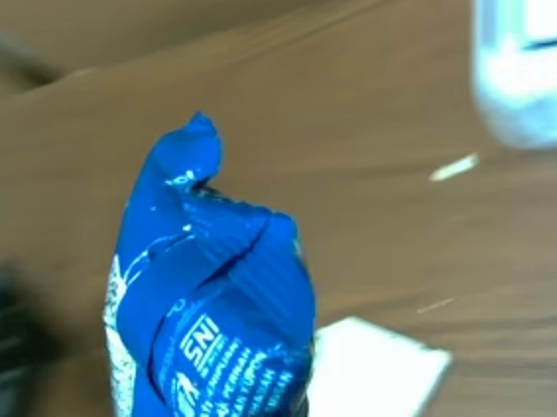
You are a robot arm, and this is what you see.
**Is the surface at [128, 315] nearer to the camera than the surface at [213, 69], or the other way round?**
The surface at [128, 315]

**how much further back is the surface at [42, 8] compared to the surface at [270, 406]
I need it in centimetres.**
62 centimetres

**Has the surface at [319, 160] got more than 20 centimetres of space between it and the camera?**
Yes

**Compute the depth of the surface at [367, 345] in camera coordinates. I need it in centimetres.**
40 centimetres

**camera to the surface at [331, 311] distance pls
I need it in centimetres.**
43 centimetres

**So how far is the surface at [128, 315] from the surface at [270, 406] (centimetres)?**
3 centimetres

